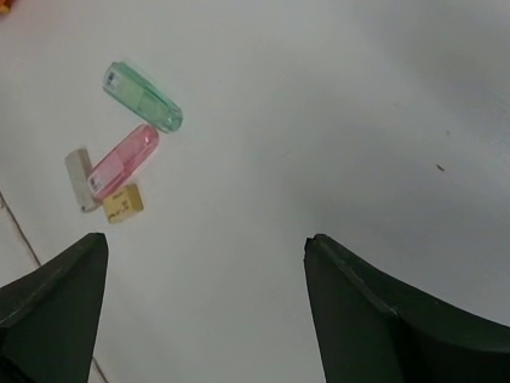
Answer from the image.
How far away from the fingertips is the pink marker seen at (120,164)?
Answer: 24.8 centimetres.
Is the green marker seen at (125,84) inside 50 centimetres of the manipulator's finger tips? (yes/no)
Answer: Yes.
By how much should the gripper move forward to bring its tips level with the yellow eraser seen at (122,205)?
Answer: 15.3 centimetres.
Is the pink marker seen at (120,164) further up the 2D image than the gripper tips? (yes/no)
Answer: Yes.
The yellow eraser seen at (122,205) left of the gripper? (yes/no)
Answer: Yes.
